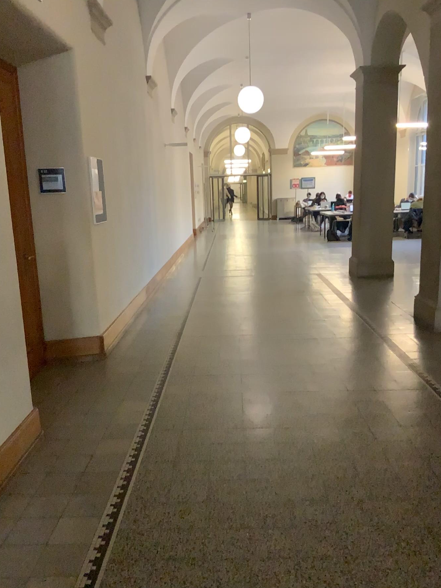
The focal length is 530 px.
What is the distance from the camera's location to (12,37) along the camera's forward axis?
3.61 m

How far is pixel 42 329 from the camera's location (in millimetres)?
4770

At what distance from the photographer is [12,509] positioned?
2566 mm

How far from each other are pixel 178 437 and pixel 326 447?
903mm

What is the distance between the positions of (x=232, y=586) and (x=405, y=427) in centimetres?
170

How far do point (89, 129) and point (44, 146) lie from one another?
1.56 ft

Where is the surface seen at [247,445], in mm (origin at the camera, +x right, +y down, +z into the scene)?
(163, 908, 3150)

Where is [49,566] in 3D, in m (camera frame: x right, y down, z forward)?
(-0.71, 1.13, 2.18)

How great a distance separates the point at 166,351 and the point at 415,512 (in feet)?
9.45

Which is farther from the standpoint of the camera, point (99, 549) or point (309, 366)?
point (309, 366)

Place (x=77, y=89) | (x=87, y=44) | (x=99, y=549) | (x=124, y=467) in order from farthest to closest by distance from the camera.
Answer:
1. (x=87, y=44)
2. (x=77, y=89)
3. (x=124, y=467)
4. (x=99, y=549)

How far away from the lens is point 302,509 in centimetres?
251

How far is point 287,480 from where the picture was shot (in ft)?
9.06

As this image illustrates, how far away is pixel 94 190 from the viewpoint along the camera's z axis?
475 cm

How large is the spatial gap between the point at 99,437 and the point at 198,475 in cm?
78

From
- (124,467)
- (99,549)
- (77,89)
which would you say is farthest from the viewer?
(77,89)

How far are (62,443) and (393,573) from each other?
202 centimetres

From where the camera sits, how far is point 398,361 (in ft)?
14.7

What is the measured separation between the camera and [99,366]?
4.60 m

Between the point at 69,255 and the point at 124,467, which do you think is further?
the point at 69,255

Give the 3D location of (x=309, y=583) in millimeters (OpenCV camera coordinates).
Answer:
(348, 1135, 2056)

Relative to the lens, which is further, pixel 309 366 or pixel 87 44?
pixel 87 44

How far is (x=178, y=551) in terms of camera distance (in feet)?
7.38
